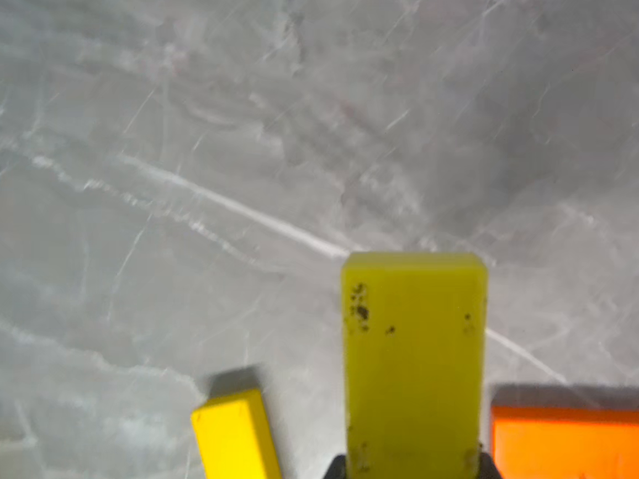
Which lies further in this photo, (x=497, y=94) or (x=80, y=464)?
(x=80, y=464)

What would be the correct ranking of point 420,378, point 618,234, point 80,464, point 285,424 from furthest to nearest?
point 80,464 → point 285,424 → point 618,234 → point 420,378

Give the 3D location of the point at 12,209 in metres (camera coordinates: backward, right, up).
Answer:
(-0.239, -0.160, 0.014)

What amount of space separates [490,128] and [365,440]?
0.149 metres

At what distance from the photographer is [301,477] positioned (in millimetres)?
193

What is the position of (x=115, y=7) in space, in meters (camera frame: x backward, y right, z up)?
(-0.223, -0.100, 0.109)

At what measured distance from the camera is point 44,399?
0.766ft

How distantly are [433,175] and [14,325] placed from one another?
239 mm

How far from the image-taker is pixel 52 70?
9.15 inches

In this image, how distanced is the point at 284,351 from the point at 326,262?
49 millimetres

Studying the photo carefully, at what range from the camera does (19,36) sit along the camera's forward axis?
0.238 meters

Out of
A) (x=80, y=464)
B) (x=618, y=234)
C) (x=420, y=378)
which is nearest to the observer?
(x=420, y=378)

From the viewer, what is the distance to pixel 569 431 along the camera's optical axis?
0.470 feet

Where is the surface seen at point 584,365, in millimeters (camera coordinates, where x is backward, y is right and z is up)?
(-154, 126, -56)

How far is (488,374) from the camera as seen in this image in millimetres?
167

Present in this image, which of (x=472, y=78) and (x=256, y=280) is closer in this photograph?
(x=472, y=78)

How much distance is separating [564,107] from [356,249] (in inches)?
4.59

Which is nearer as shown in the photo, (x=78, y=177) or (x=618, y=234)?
(x=618, y=234)

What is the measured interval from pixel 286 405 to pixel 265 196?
10.1 cm

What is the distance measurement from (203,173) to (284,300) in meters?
0.074

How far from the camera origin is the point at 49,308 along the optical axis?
23.3cm

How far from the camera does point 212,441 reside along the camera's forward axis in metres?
0.189

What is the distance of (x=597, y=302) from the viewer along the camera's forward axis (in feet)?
0.500
